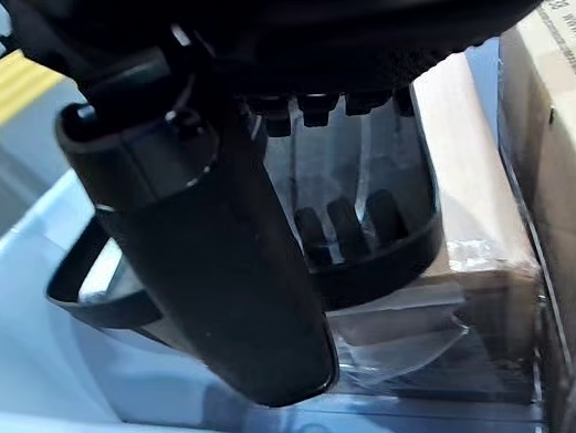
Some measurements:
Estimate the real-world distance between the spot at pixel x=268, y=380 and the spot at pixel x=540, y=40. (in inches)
9.4in
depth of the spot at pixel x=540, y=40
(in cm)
19.8cm
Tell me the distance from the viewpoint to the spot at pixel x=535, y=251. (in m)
0.173m
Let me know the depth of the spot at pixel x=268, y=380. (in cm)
9.0cm
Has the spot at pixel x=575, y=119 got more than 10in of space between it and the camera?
no
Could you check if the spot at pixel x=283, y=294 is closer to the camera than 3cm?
no
